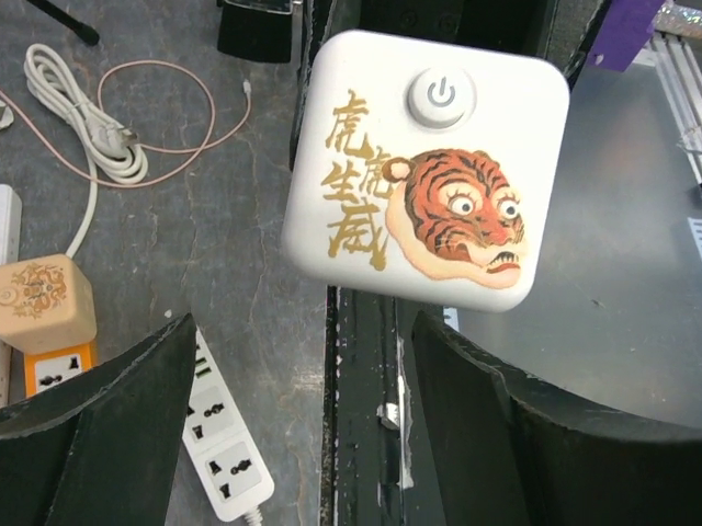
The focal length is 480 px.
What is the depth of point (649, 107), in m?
0.70
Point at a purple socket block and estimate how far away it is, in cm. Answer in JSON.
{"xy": [624, 33], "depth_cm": 66.6}
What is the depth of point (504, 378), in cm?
9.1
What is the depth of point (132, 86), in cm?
54.5
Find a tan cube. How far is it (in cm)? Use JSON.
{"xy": [43, 320], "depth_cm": 33.2}
